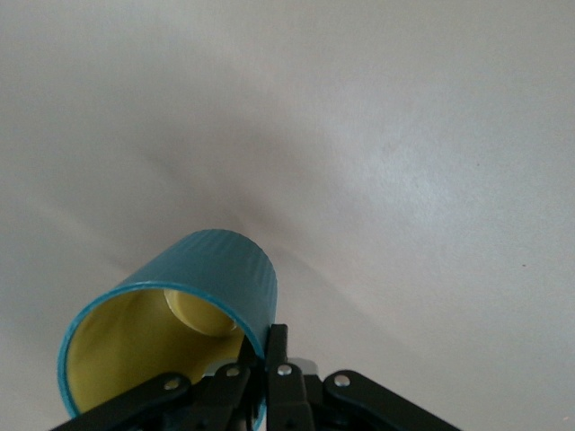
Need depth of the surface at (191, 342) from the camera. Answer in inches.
8.2 inches or so.

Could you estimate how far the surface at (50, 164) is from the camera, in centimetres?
Close to 26.2 centimetres.

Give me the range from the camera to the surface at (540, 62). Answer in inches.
9.0 inches or so.

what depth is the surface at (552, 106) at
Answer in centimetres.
23.5 centimetres.

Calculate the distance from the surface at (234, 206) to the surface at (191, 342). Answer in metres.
They're about 0.100 metres apart.

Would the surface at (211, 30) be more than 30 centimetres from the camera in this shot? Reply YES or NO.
NO

